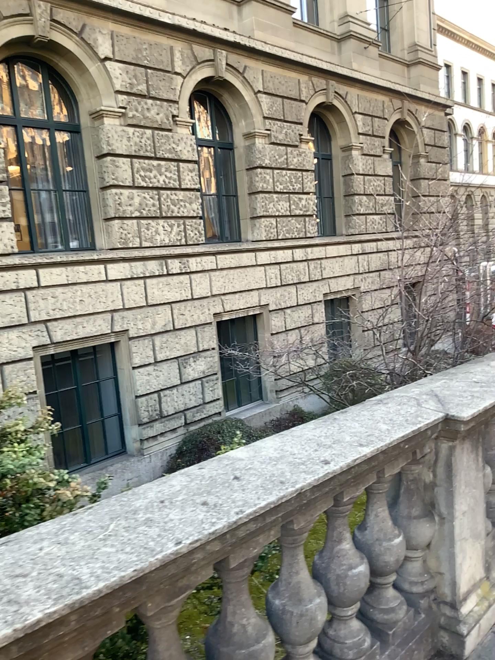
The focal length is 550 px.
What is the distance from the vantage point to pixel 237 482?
4.69 feet

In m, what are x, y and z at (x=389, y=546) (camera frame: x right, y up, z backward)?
(0.55, -0.85, -2.08)

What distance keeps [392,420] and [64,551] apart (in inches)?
49.3

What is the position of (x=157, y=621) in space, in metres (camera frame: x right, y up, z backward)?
(-0.21, -0.71, -1.30)

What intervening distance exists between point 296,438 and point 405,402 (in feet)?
1.93

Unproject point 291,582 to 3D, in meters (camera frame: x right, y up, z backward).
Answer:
(0.14, -0.81, -1.71)

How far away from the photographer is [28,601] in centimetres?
96

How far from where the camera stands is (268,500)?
4.42 ft

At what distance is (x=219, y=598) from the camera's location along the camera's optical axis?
203 centimetres

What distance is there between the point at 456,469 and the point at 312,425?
2.25ft

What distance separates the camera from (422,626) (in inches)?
87.0

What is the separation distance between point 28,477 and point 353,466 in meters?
1.14

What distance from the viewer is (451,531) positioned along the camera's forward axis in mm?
2250

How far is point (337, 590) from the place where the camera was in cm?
190

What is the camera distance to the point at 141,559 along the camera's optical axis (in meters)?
1.09

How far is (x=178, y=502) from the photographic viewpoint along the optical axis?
1304mm
